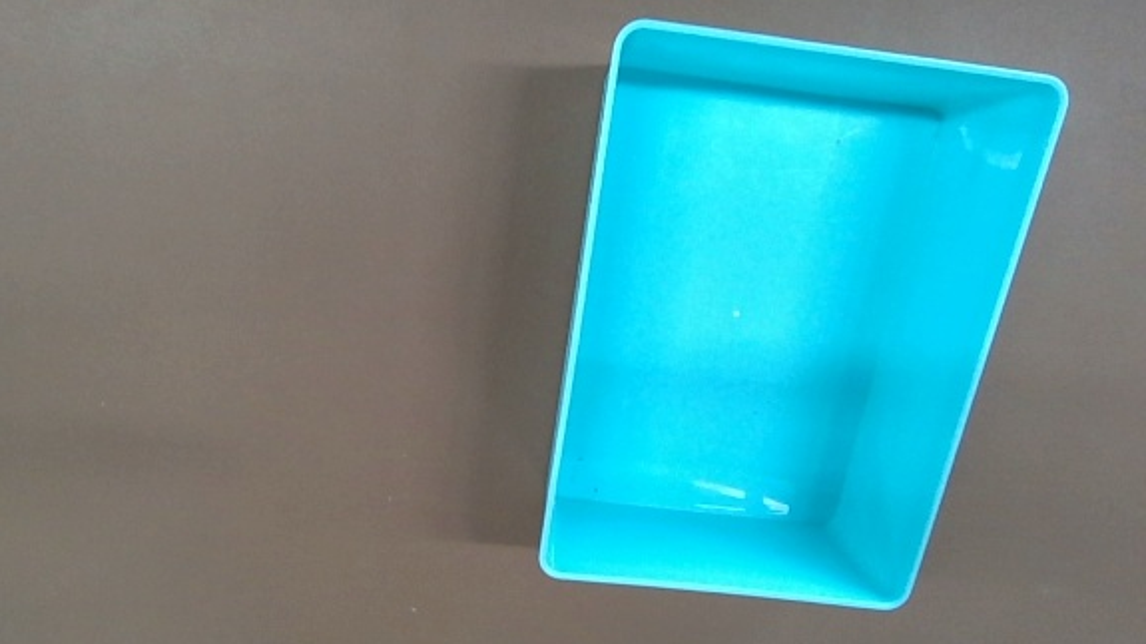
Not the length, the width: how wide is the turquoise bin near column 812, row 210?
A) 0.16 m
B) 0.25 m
B)
